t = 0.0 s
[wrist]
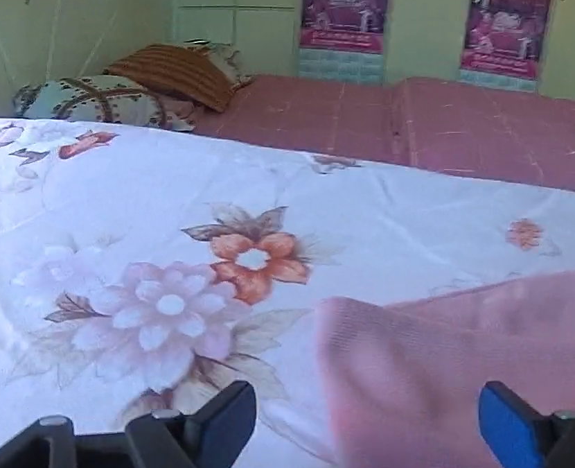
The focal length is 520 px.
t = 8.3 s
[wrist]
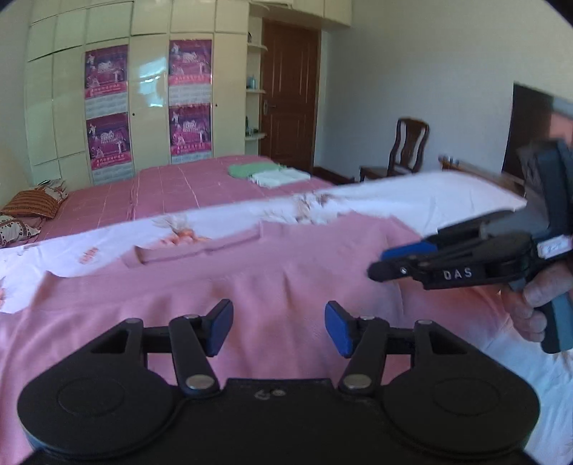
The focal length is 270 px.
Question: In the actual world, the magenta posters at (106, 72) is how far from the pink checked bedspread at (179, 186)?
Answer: Approx. 1.43 metres

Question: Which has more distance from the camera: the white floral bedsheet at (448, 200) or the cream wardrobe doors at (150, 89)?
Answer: The cream wardrobe doors

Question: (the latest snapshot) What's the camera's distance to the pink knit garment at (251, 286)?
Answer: Approx. 0.24 metres

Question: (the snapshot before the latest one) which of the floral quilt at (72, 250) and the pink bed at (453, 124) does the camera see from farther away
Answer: The pink bed

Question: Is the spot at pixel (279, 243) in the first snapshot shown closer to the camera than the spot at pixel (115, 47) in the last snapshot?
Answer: Yes

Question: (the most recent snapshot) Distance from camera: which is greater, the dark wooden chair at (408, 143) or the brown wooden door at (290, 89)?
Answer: The brown wooden door

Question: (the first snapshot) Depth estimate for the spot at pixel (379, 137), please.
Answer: Approx. 1.32 metres

